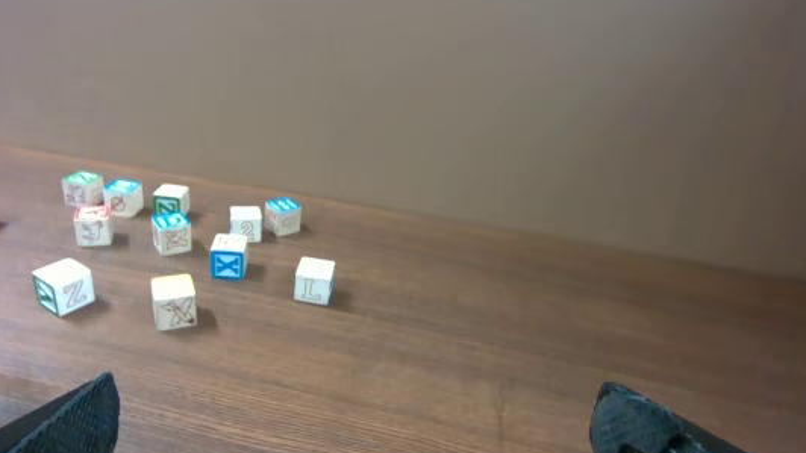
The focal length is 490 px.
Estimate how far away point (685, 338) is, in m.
0.45
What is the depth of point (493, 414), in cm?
34.1
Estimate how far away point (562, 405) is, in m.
0.36
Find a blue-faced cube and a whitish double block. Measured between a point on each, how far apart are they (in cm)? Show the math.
Blue-faced cube: at (228, 252), depth ≈ 44.2 cm
Whitish double block: at (62, 279), depth ≈ 37.1 cm
Difference across the image ≈ 10.9 cm
Depth difference = 44.2 - 37.1 = 7.1 cm
Total distance = √(difference across the image² + depth difference²) = √(10.9² + 7.1²) = 13.0 cm
